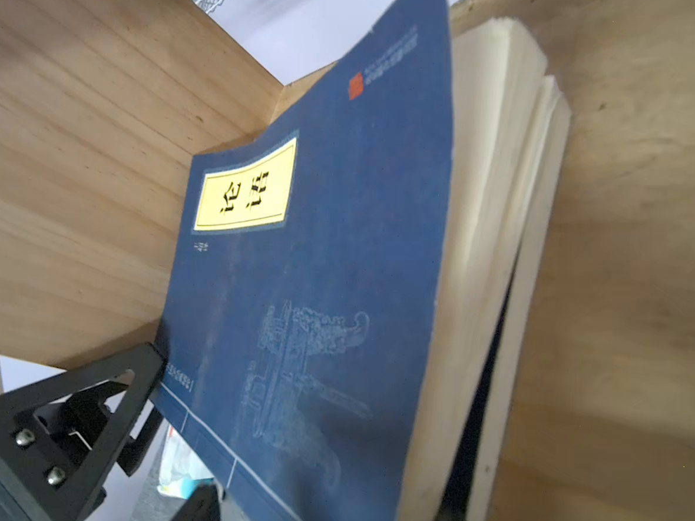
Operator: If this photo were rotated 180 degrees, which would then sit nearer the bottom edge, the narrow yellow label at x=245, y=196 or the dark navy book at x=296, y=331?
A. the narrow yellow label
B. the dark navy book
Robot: A
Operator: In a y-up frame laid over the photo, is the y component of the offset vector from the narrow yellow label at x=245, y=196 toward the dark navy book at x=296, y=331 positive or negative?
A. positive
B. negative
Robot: B
